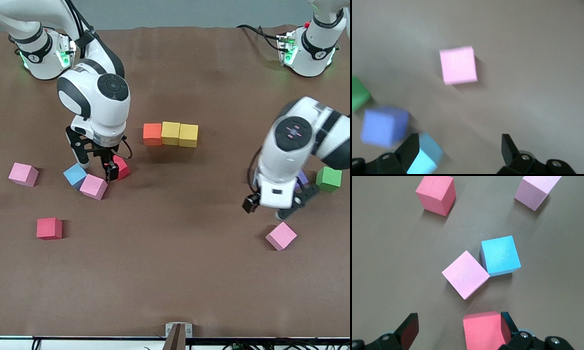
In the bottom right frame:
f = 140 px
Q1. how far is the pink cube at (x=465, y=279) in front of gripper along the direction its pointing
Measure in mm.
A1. About 81 mm, forward only.

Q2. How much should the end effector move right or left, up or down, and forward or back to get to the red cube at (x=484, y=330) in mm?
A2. The fingertips need to go 36 mm to the right, 54 mm down and 55 mm forward.

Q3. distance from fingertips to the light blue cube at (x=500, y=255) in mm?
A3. Something like 131 mm.

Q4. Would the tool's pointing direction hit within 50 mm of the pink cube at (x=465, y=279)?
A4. yes

